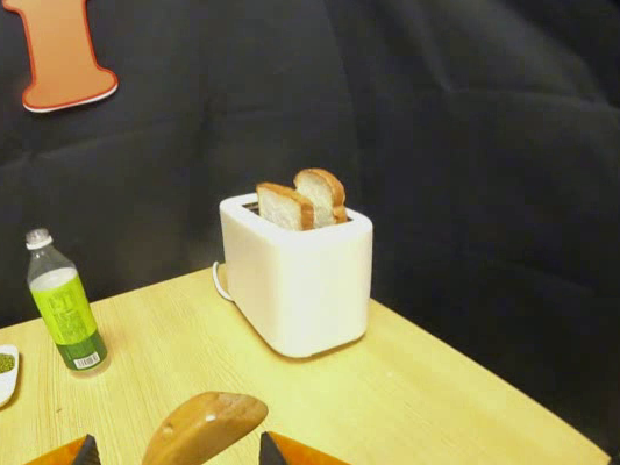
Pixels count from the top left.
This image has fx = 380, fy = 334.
Operator: Which has the larger distance to the camera, the point at <275, 245> or the point at <156, 316>?
A. the point at <156, 316>
B. the point at <275, 245>
Robot: A
Operator: distance from camera to the point at <391, 209>?
A. 78.4 cm
B. 159.0 cm
Robot: A
Operator: What's the depth to the point at <84, 457>?
A. 31.9 cm
B. 4.9 cm
C. 9.1 cm
D. 17.0 cm
Robot: C
Operator: Say the depth of the point at <123, 178>.
A. 216.7 cm
B. 28.9 cm
C. 110.7 cm
D. 56.6 cm
Robot: D
